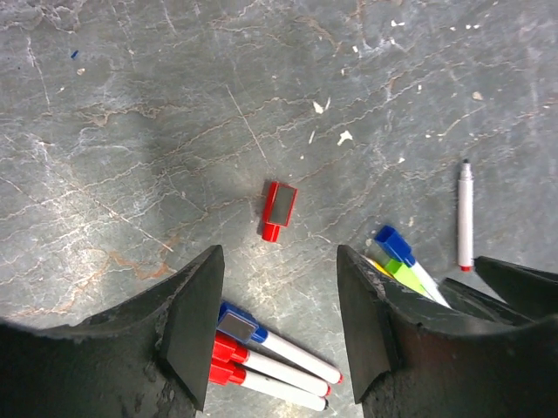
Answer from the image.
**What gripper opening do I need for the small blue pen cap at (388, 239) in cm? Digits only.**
1.4

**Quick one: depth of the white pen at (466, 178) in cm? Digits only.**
24.3

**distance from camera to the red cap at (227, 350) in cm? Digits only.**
19.4

